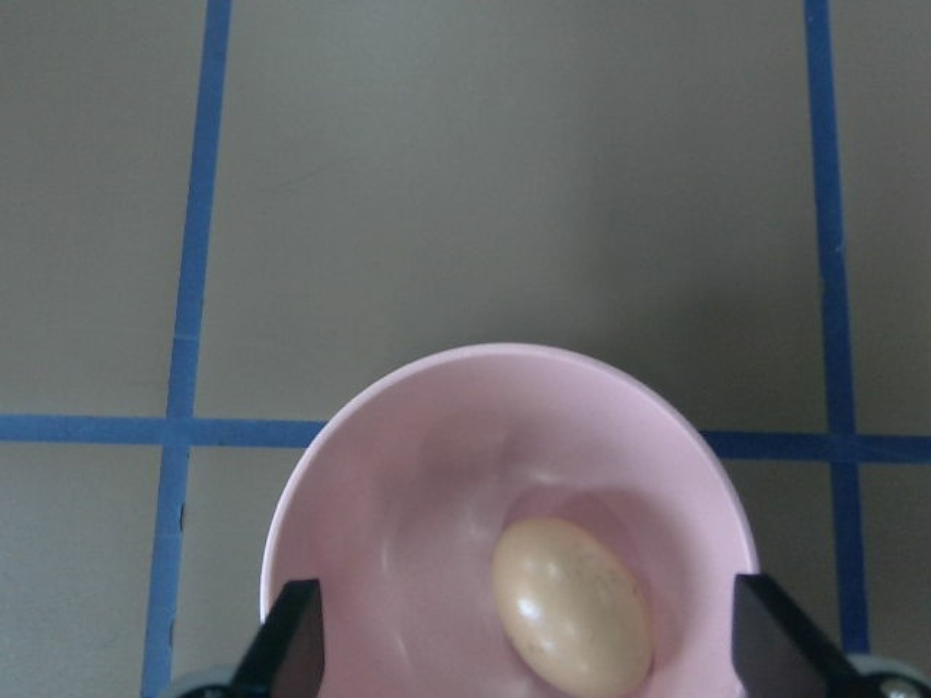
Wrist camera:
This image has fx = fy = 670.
Looking at the picture, is the egg to the right or to the left of the fingertips? Format: JSON
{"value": "right"}
Relative to where the pink bowl at column 483, row 436 is in the frame, is the egg up or down? Format: JSON
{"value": "down"}
Along the gripper's pointing axis, does a displacement of 2 cm bring the fingertips beyond the plane level with the egg? Format: JSON
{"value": false}
